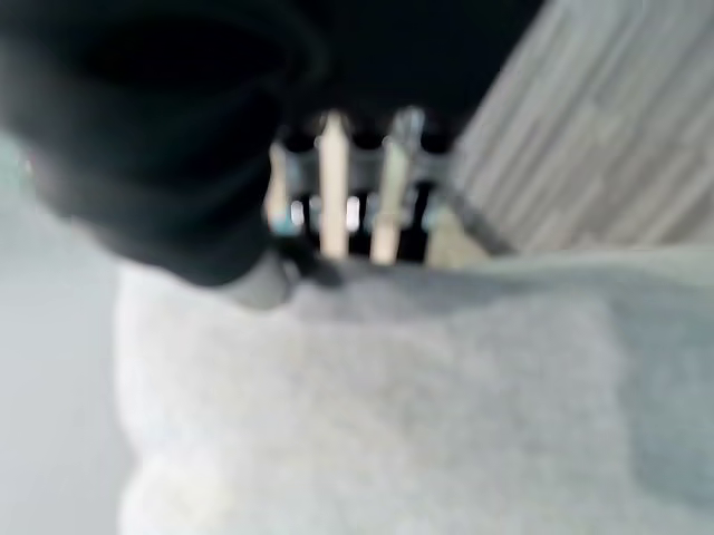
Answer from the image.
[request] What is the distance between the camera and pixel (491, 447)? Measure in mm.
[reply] 94 mm from the camera.
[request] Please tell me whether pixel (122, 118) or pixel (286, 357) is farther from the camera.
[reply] Pixel (286, 357) is the farther one.
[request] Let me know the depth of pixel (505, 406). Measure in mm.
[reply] I'd estimate 98 mm.
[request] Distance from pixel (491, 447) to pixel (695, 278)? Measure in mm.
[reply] Best guess: 81 mm.
